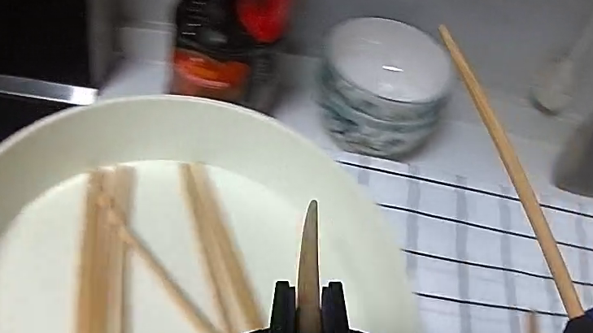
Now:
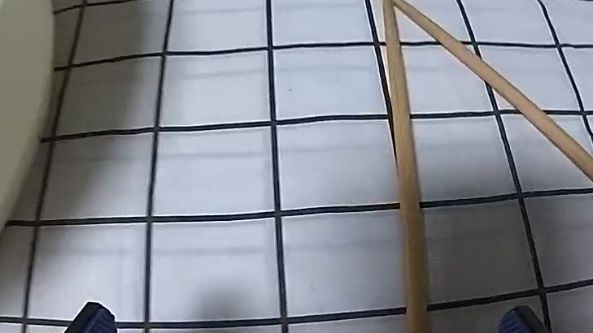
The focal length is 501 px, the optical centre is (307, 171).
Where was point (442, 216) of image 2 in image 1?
out of view
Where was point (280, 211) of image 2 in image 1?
out of view
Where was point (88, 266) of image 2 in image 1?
out of view
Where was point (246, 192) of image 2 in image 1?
out of view
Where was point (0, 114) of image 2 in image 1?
out of view
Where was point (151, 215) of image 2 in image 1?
out of view
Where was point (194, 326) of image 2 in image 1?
out of view
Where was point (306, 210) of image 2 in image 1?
out of view
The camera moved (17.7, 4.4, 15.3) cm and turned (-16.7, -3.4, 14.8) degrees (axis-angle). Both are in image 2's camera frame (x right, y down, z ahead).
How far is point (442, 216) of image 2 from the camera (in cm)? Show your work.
In image 1: out of view, so can't triangulate
Depth ≈ 18.0 cm
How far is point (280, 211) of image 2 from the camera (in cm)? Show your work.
In image 1: out of view, so can't triangulate
Depth ≈ 18.0 cm
